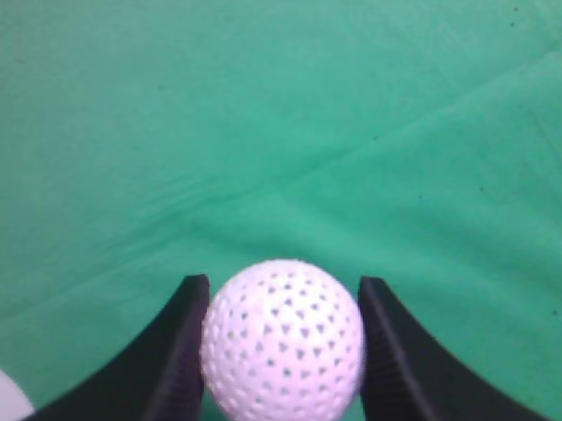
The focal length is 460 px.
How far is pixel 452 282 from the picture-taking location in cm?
21.8

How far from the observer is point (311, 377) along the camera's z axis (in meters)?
0.096

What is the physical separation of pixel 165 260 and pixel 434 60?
0.157 meters

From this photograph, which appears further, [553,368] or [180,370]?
[553,368]

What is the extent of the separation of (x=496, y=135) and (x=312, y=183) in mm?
85

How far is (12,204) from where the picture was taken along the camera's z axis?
236mm

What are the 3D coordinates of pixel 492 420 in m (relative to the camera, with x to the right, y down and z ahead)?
(0.029, 0.029, 0.066)

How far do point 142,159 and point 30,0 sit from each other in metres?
0.093

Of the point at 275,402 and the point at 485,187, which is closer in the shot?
the point at 275,402

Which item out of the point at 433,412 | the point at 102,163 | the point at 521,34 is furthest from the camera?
the point at 102,163

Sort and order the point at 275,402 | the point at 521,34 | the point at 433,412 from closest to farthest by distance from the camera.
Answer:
the point at 433,412 < the point at 275,402 < the point at 521,34

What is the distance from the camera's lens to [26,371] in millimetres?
247

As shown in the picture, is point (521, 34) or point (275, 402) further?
point (521, 34)

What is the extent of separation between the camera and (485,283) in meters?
0.216

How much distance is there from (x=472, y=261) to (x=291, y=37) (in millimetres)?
133

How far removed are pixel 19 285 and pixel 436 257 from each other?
20.8 centimetres

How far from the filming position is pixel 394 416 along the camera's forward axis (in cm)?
8.4

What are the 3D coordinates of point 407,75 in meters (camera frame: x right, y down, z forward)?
(0.057, -0.061, 0.209)

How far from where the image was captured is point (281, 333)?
0.098 metres

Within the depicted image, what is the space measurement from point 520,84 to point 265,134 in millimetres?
115

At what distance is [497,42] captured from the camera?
20.3 centimetres

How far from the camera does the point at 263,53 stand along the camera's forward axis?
0.702ft

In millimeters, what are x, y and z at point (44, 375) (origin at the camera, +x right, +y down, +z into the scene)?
(-122, 85, 246)
